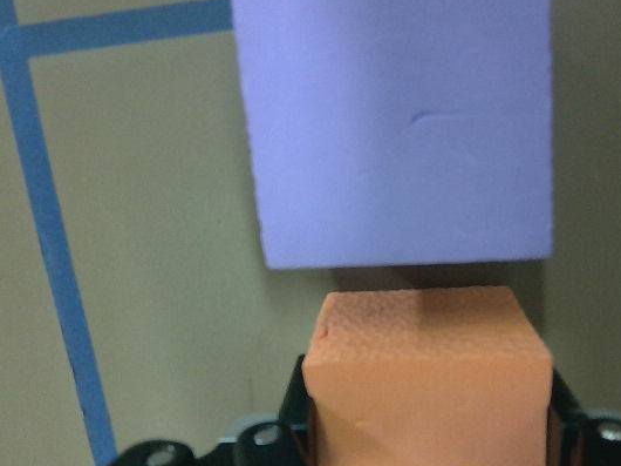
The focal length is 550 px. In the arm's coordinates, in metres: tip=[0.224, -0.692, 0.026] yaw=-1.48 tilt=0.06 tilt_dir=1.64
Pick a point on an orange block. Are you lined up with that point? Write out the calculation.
Orange block: at (428, 382)
Spot straight below the gripper: (424, 381)
Offset right in the image ~ 0.001 m
Offset up in the image ~ 0.015 m
Image right, in the arm's axes = (cos(yaw), sin(yaw)) = (cos(-1.48), sin(-1.48)) = (0.091, -0.996)
Image up, in the arm's axes = (-sin(yaw), cos(yaw)) = (0.996, 0.091)
Move = offset right * image right + offset up * image up = 0.001 * (0.091, -0.996) + 0.015 * (0.996, 0.091) = (0.015, 0.000) m
New position = tip + move = (0.224, -0.692) + (0.015, 0.000) = (0.239, -0.692) m
Distance to move = sqrt(0.015**2 + 0.000**2) = 0.015 m
Lined up (within 0.02 m)? 0.015 < 0.02, so yes
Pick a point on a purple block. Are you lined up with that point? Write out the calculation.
Purple block: at (396, 85)
Spot straight below the gripper: (424, 381)
Offset right in the image ~ -0.005 m
Offset up in the image ~ 0.080 m
Image right, in the arm's axes = (cos(yaw), sin(yaw)) = (cos(-1.48), sin(-1.48)) = (0.091, -0.996)
Image up, in the arm's axes = (-sin(yaw), cos(yaw)) = (0.996, 0.091)
Move = offset right * image right + offset up * image up = -0.005 * (0.091, -0.996) + 0.080 * (0.996, 0.091) = (0.079, 0.012) m
New position = tip + move = (0.224, -0.692) + (0.079, 0.012) = (0.303, -0.680) m
Distance to move = sqrt(0.079**2 + 0.012**2) = 0.080 m
Lined up (within 0.02 m)? 0.080 >= 0.02, so no
